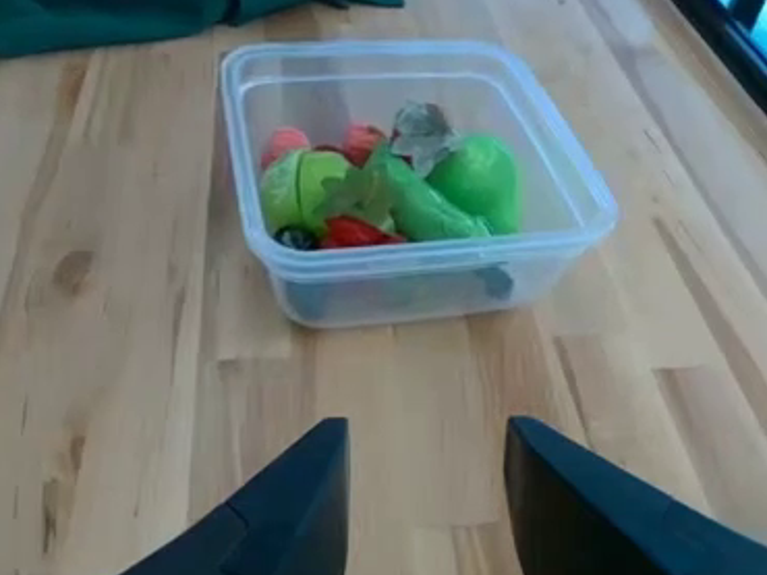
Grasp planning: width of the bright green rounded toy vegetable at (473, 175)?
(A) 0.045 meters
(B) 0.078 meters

(A)

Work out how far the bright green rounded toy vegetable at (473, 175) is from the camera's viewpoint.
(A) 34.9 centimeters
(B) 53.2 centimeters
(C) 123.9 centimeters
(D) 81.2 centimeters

(A)

